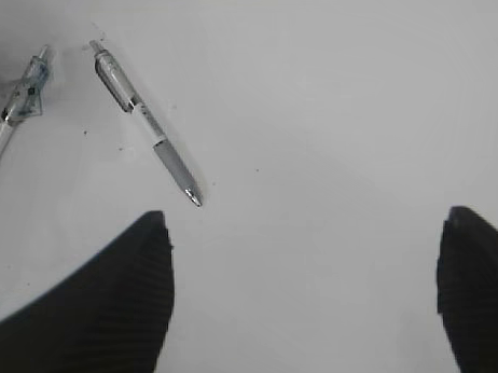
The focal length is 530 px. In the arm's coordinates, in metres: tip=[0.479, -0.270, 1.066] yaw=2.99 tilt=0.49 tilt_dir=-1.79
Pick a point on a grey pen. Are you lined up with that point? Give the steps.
Grey pen: pixel (108, 69)
Going straight down, the gripper lands at: (282, 171)
Gap right in the image ≈ -0.130 m
Gap up in the image ≈ 0.077 m
Image right, in the arm's axes = (cos(yaw), sin(yaw)) = (cos(2.99), sin(2.99)) = (-0.989, 0.151)
Image up, in the arm's axes = (-sin(yaw), cos(yaw)) = (-0.151, -0.989)
Move = gap right * image right + gap up * image up = -0.130 * (-0.989, 0.151) + 0.077 * (-0.151, -0.989) = (0.117, -0.096) m
New position = tip + move = (0.479, -0.270) + (0.117, -0.096) = (0.596, -0.366) m
Length of the move = sqrt(0.117^2 + (-0.096)^2) = 0.151 m
Lined up (within 0.02 m)? 0.151 >= 0.02, so no
